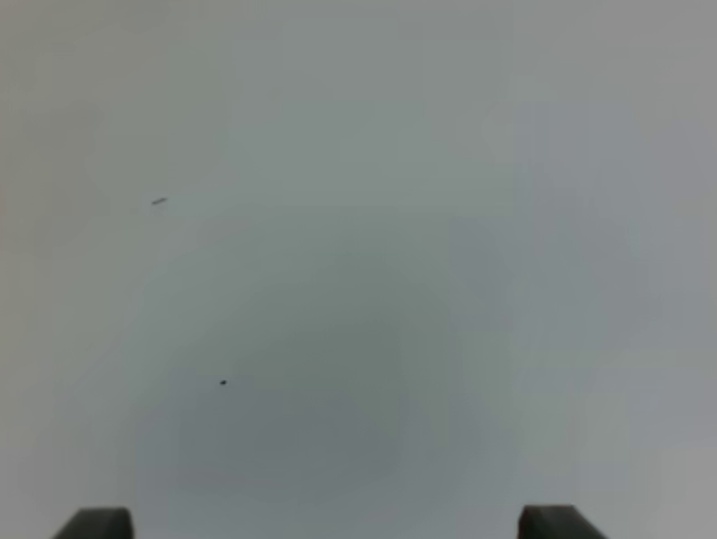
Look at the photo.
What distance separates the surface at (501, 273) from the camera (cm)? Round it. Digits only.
49
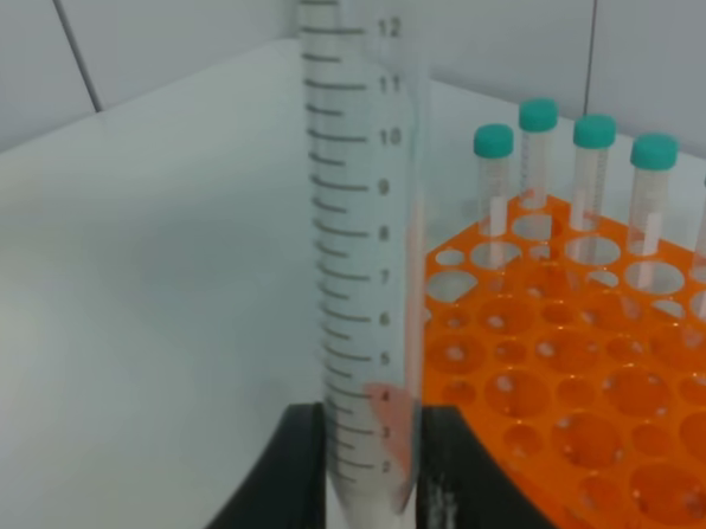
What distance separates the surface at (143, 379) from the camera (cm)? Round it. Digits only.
43
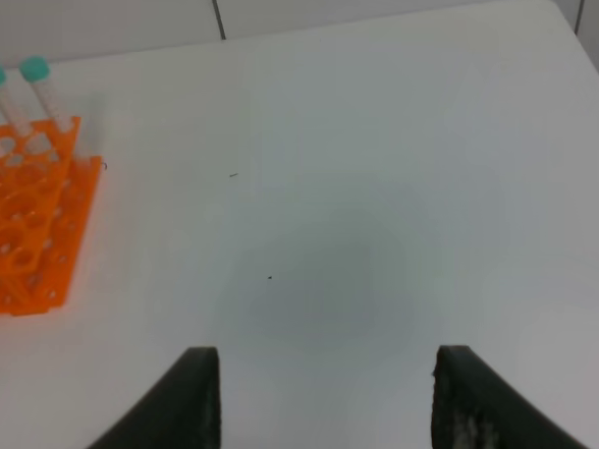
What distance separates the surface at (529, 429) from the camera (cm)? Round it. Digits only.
9
